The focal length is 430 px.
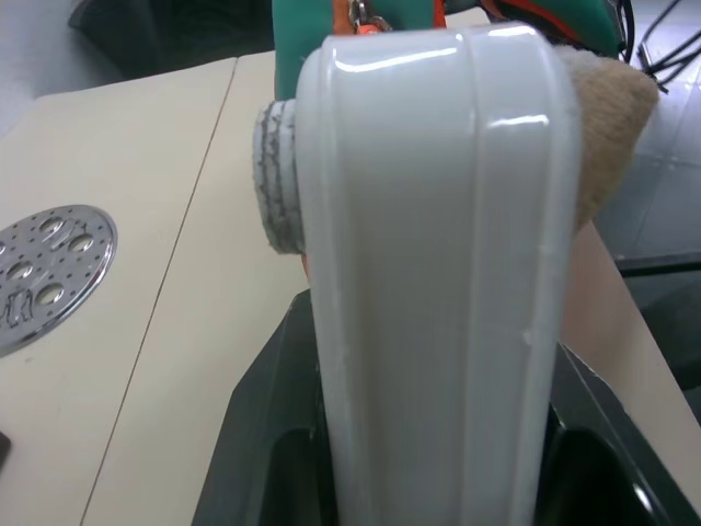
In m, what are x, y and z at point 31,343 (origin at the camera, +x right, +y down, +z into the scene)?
(-0.301, 0.074, 0.401)

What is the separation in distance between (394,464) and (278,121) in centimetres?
5.0

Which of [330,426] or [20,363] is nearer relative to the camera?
[330,426]

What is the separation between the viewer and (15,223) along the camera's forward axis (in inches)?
20.09

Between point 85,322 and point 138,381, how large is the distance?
0.10 m

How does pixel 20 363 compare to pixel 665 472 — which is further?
pixel 20 363

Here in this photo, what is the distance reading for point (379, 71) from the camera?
0.189 ft

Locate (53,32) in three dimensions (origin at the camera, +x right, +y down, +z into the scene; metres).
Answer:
(-0.548, -0.430, 0.784)

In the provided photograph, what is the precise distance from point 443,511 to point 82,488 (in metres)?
0.35

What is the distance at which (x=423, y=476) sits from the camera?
0.195ft

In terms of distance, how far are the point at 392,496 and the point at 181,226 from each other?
444 millimetres

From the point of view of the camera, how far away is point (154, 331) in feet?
1.26

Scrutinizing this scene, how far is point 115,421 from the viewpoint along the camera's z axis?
1.116 ft

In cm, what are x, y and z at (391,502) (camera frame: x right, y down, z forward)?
(0.6, 3.3, 6.0)

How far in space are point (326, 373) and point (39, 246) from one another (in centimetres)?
54.4

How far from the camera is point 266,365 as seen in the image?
66 mm

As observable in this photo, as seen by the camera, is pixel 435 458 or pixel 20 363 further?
pixel 20 363

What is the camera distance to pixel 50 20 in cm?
78.3

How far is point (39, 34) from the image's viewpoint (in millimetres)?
767

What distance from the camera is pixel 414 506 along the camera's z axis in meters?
0.06

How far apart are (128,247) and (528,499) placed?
0.47 m
